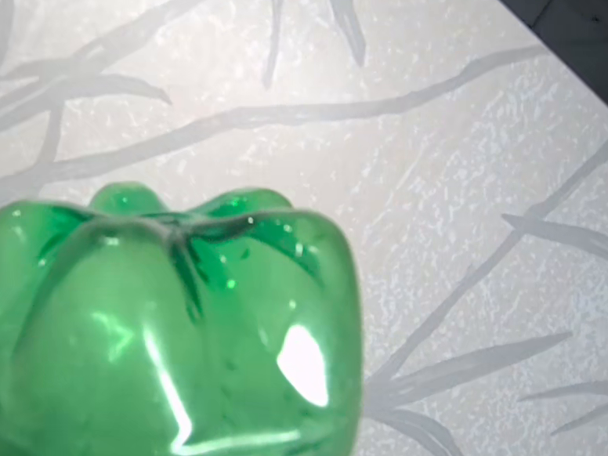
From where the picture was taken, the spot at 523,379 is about 0.788 metres away.
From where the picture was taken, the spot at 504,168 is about 0.678 metres away.
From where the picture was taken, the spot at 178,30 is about 0.469 metres away.
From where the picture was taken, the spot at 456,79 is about 0.615 metres away.
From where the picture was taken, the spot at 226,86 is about 0.506 metres away.
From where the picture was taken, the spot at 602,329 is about 0.820 metres away.
